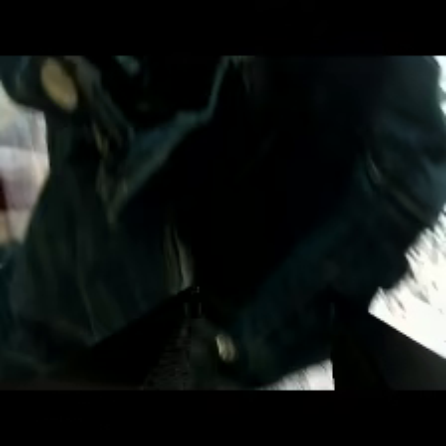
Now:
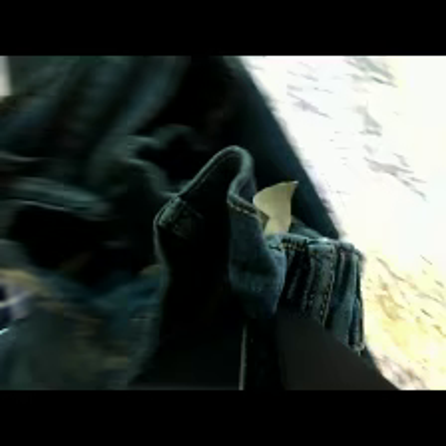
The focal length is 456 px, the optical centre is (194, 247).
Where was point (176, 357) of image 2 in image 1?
on the gripper
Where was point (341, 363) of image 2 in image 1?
on the gripper
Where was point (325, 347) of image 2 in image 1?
on the gripper
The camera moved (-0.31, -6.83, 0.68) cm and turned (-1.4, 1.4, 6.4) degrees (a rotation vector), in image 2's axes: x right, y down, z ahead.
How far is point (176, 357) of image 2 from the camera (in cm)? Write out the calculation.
In image 1: it moves with the camera, so can't triangulate
Depth: about 11.0 cm
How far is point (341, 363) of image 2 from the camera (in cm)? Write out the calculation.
In image 1: it moves with the camera, so can't triangulate
Depth: about 10.7 cm
